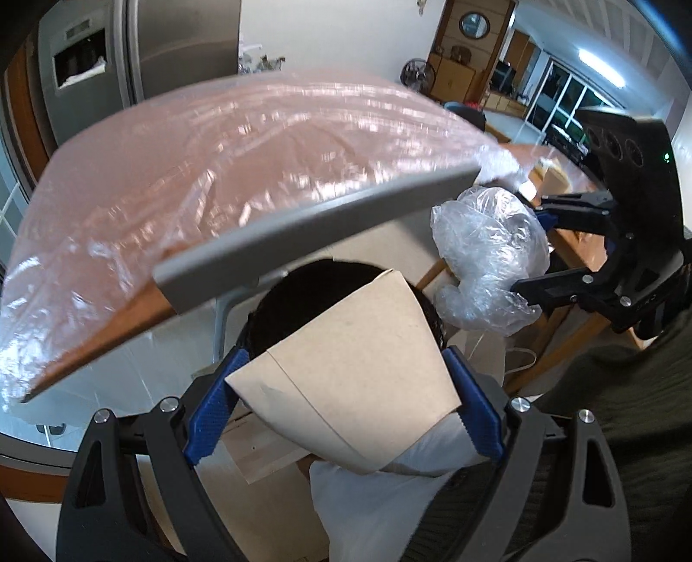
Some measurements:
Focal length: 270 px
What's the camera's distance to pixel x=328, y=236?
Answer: 16.1 centimeters
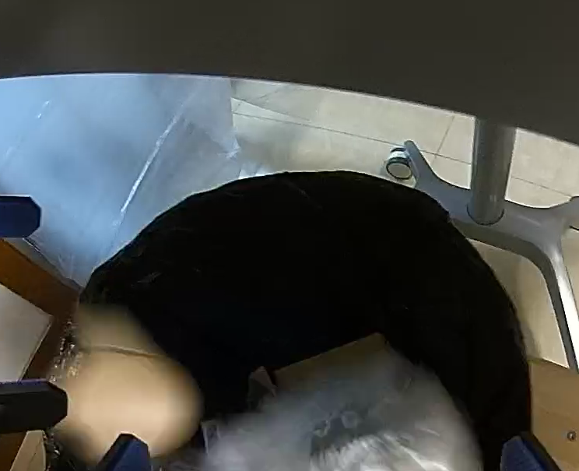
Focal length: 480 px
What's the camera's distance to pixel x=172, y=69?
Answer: 8.4 centimeters
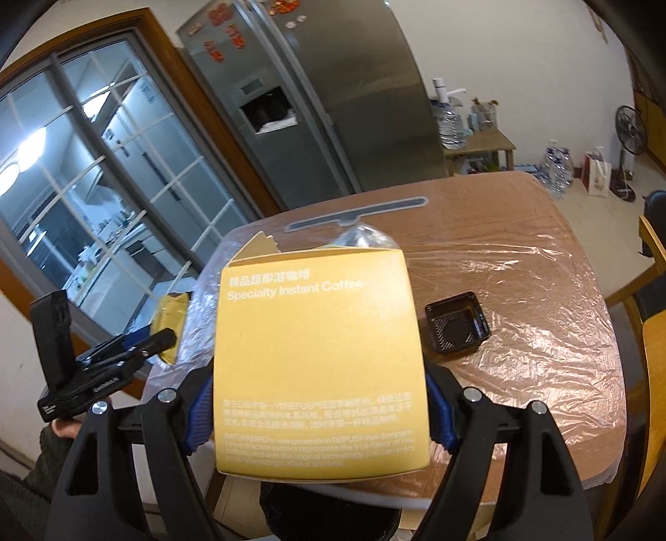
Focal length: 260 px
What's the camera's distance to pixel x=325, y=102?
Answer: 86.0 centimeters
